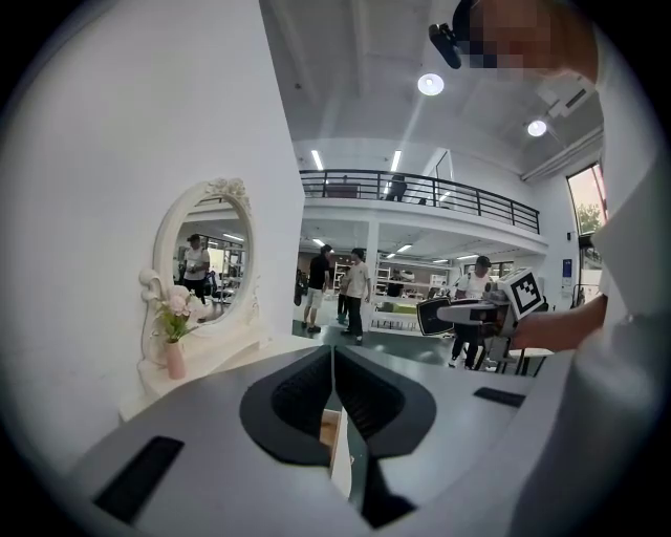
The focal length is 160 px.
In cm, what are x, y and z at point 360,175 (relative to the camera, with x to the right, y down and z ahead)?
(65.3, -220.2, 341.6)

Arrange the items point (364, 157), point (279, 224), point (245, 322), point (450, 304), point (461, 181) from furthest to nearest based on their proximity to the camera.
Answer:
point (364, 157), point (461, 181), point (279, 224), point (245, 322), point (450, 304)

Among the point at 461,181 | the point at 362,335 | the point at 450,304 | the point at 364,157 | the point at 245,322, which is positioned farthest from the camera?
the point at 364,157

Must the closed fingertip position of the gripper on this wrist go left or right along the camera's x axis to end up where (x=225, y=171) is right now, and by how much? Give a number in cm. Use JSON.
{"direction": "left", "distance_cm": 46.2}

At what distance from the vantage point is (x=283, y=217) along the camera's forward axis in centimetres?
116.7

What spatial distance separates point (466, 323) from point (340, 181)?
392.8 centimetres

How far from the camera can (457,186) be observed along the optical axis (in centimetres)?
301.6

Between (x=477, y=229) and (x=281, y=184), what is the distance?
161.60 inches

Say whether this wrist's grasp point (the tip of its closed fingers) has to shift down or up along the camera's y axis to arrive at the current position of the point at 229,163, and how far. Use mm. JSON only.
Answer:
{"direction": "up", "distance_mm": 515}

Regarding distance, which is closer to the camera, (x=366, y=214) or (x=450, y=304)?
(x=450, y=304)

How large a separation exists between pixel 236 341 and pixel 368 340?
2.659 metres

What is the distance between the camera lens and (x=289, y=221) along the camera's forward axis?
4.253 feet

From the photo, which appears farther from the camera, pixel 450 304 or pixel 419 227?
pixel 419 227

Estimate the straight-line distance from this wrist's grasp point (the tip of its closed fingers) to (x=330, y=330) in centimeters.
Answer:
325.2

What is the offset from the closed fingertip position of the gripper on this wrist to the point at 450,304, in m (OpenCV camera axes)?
(0.207, 0.013, 0.138)

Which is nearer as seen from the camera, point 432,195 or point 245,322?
point 245,322

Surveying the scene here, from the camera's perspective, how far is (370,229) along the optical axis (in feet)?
10.251

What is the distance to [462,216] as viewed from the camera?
2828mm

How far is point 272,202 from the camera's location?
3.150ft

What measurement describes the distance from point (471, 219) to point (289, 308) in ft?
13.182

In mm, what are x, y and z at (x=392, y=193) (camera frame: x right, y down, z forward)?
(1401, -1754, 3372)

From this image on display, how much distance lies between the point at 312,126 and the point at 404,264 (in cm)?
432.4

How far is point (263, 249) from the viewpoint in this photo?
922 mm

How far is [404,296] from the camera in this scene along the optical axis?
3.746 m

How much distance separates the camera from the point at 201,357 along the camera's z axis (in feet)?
1.533

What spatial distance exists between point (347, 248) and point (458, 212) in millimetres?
2972

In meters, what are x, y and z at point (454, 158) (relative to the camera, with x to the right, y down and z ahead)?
(3.282, -2.959, 3.139)
